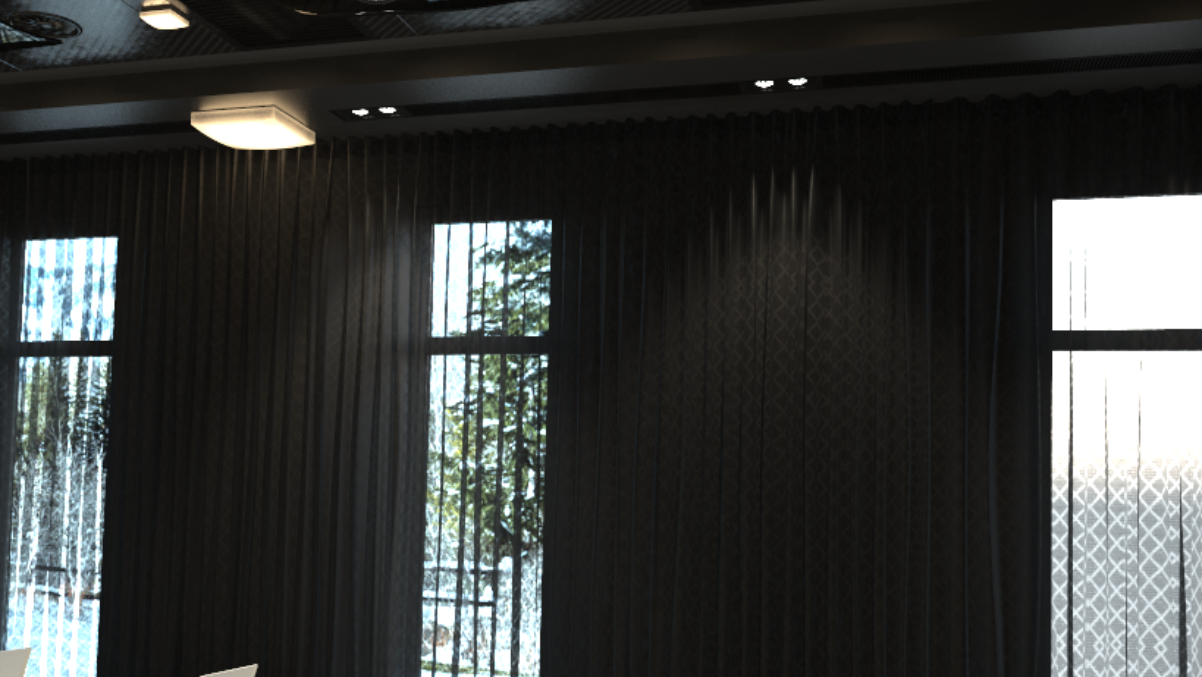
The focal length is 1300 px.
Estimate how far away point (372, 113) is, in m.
6.923
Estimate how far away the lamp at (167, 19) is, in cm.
599.9
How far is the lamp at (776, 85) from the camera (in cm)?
626.9
